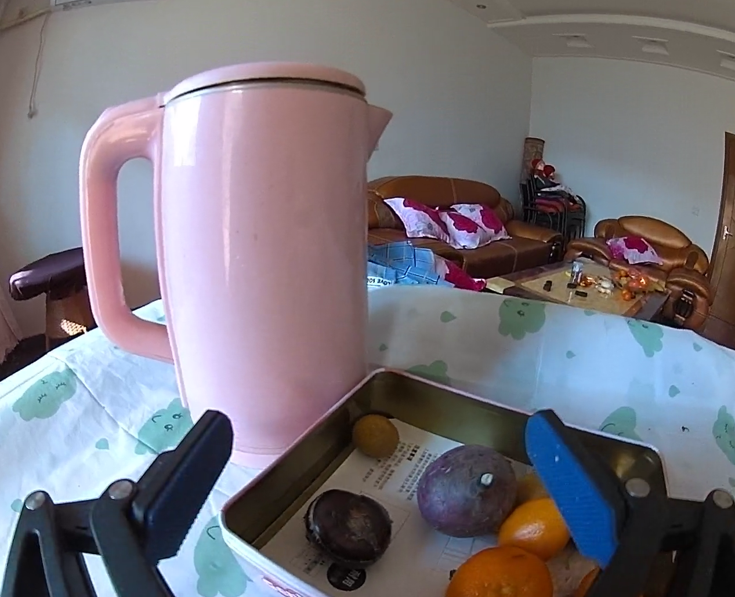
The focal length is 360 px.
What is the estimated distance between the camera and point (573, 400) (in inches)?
10.08

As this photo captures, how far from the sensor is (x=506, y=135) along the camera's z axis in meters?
3.684

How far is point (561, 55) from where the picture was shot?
3.245 meters

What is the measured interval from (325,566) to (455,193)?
3152 mm

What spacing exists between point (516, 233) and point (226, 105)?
3422mm

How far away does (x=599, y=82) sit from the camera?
3023 mm

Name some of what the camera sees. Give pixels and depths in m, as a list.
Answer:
- dark round fruit [349,527]: 0.136 m
- purple passion fruit [467,491]: 0.143 m
- tall pink kettle [267,264]: 0.167 m
- pink metal tin [296,501]: 0.175 m
- small yellow-brown fruit [375,436]: 0.206 m

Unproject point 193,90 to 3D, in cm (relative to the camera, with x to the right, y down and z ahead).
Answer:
(-8.3, -10.0, 13.3)

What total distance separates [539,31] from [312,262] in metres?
4.419

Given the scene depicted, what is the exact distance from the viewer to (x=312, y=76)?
142mm

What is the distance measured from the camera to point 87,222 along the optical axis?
0.531 feet

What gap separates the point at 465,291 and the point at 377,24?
302.3 centimetres

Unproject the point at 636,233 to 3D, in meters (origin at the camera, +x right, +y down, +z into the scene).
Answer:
(2.764, -0.701, 2.852)

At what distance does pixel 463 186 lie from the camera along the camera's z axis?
3101mm

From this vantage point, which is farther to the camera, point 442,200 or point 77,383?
point 442,200

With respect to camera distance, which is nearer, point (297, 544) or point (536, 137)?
point (297, 544)

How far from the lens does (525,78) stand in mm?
3635

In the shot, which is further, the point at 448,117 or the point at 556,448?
the point at 448,117
